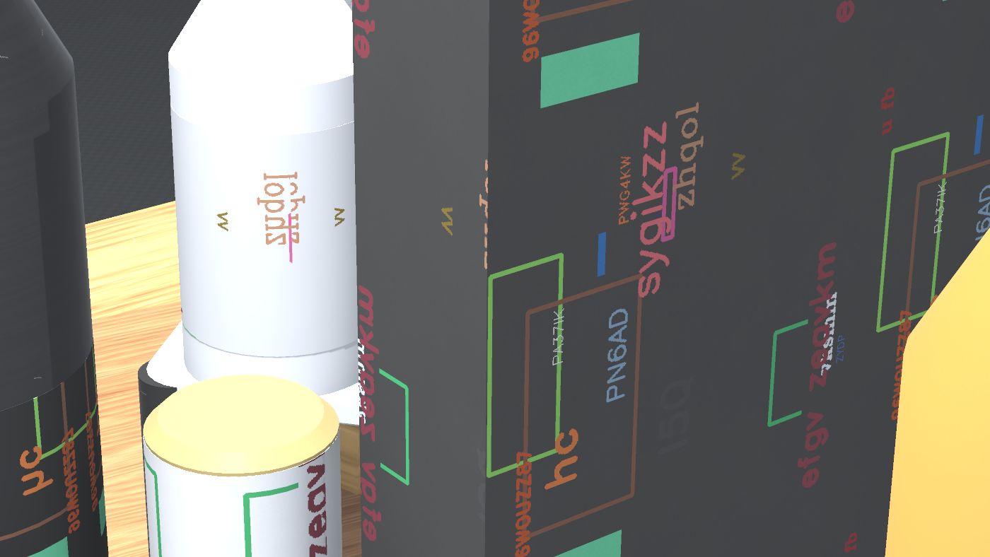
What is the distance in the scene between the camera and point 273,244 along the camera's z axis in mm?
699

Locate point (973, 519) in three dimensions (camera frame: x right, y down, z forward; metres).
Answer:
(0.087, 0.044, 0.428)

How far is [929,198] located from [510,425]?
15.0 centimetres

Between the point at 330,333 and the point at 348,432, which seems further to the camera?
the point at 348,432

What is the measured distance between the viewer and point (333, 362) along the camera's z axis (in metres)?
0.72

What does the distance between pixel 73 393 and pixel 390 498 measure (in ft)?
0.29

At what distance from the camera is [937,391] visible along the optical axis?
0.43 meters

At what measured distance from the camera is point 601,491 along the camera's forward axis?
61.3 cm

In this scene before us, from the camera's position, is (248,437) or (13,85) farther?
(248,437)

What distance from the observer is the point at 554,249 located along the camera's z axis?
57.2 cm

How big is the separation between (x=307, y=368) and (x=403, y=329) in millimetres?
127

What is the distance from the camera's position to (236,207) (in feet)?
2.28

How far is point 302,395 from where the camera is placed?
0.64 meters

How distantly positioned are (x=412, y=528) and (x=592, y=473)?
5.1 centimetres

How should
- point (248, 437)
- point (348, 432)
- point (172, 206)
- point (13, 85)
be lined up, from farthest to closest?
point (172, 206) → point (348, 432) → point (248, 437) → point (13, 85)

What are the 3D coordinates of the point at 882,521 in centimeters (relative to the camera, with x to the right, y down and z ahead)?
(11.5, 7.2, 69.4)

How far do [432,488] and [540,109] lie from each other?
0.364 feet

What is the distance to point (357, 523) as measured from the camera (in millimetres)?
844

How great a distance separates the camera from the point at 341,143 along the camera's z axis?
27.37 inches

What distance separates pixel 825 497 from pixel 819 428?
24mm

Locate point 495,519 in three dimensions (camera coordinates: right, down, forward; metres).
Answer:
(0.000, 0.061, 0.591)

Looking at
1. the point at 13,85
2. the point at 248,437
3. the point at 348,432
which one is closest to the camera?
the point at 13,85
